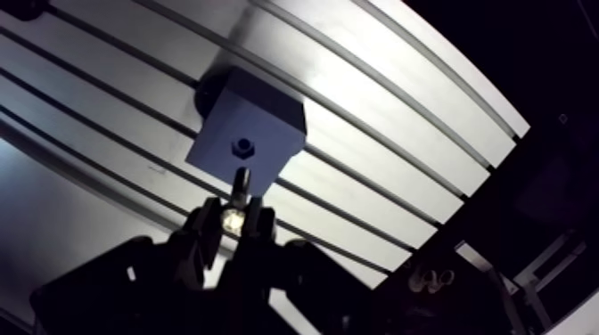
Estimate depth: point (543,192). 93.4 cm
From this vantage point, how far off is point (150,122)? 33.0 cm
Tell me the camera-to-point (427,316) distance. 212.9 cm
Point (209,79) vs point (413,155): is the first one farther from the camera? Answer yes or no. no
